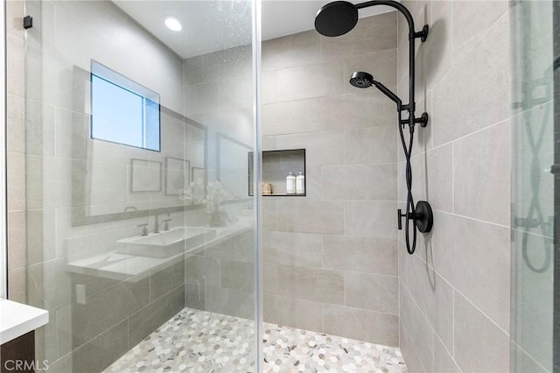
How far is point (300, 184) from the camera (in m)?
1.66
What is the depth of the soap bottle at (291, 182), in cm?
168.5
